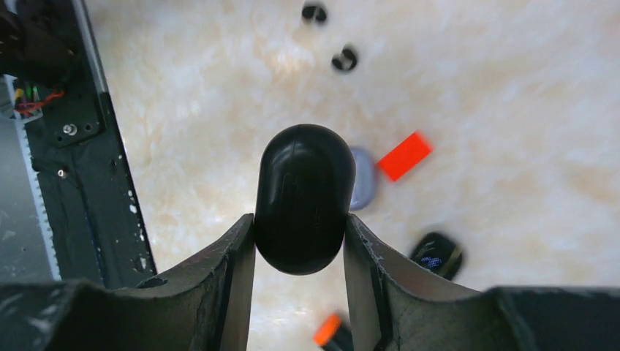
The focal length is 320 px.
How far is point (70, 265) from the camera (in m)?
0.371
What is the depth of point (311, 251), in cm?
13.2
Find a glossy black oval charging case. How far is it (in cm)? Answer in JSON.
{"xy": [306, 177], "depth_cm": 12.4}
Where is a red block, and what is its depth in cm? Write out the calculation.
Location: (414, 149)
Edges: (385, 172), (425, 140)
Span in pixels = √((425 − 385)² + (172 − 140)²) = 51 px
Physical span ≈ 4.9 cm
Depth = focal length × physical span ÷ span in pixels = 320 × 4.9 ÷ 51 = 30.7 cm
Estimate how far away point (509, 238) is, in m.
0.302
